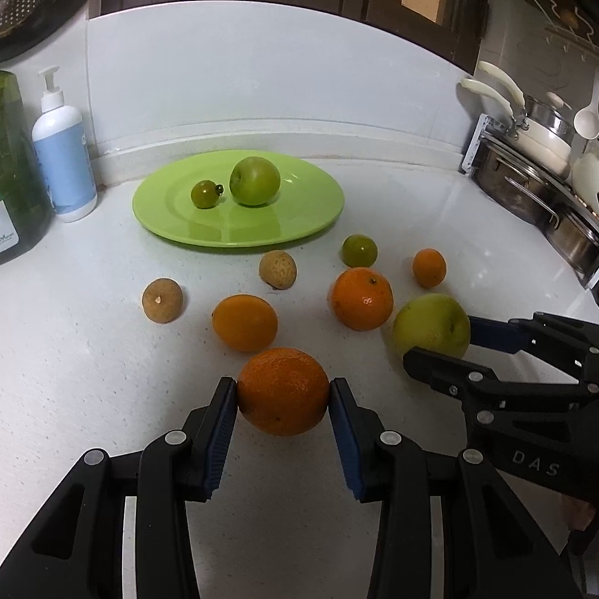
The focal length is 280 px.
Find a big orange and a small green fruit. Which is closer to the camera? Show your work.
Big orange: pixel (282, 390), depth ≈ 10.3 cm
Small green fruit: pixel (358, 250), depth ≈ 21.5 cm
Depths: 10.3 < 21.5
Closer: big orange
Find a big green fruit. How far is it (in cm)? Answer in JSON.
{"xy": [255, 181], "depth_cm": 24.0}
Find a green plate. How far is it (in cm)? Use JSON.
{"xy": [309, 216], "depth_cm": 25.0}
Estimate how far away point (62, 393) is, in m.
0.133
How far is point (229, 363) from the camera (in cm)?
16.3
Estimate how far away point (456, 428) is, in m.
0.144
